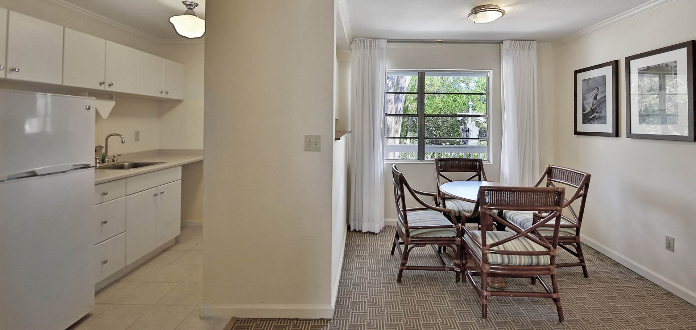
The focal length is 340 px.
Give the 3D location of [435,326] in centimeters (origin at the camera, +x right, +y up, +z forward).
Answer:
(55, -102, 211)

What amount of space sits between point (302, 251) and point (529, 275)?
57.8 inches

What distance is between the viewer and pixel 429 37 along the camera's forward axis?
157 inches

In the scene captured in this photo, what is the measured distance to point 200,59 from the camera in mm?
4051

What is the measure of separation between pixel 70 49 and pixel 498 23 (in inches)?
150

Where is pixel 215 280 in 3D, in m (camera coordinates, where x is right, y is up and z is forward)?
(-0.86, -0.75, 2.18)

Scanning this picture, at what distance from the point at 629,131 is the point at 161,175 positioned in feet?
14.3

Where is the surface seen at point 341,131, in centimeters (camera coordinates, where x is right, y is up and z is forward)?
(-8, 39, 393)

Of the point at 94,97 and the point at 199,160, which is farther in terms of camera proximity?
the point at 199,160

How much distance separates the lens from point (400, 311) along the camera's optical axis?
230cm

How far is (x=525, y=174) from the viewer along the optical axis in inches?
160

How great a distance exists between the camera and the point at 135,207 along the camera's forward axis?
2.87 metres

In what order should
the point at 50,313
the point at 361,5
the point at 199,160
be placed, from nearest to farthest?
the point at 50,313
the point at 361,5
the point at 199,160

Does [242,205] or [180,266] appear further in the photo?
[180,266]

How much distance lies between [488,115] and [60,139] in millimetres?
4207

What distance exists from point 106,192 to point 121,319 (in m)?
0.94

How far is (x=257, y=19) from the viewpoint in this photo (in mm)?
2084

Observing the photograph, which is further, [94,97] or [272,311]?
[94,97]

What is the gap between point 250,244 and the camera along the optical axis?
2.16 meters

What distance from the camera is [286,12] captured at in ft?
6.84

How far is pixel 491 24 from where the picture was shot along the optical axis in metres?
3.51

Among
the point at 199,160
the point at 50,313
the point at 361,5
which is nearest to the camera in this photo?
the point at 50,313

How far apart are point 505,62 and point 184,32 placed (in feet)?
11.5
